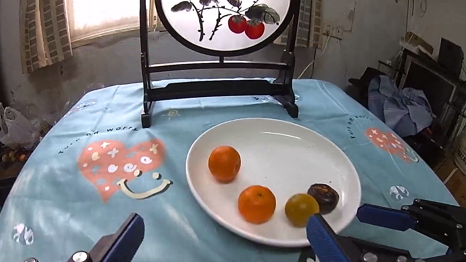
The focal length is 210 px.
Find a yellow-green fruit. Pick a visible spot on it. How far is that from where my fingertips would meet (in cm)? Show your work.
Where the fingertips would meet: at (224, 209), depth: about 13.1 cm
Yellow-green fruit: at (301, 210), depth: about 21.7 cm
Ahead = object depth - fingertip depth = 21.7 - 13.1 = 8.6 cm
Right of the fingertips: about 8.7 cm
Down from the fingertips: about 2.7 cm
Distance = sqrt(ahead^2 + right^2 + down^2) = sqrt(8.6^2 + 8.7^2 + 2.7^2) = 12.5 cm
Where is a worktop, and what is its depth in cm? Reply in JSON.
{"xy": [67, 212], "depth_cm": 21.7}
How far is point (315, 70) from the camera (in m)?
1.09
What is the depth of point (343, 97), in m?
0.57
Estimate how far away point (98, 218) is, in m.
0.22
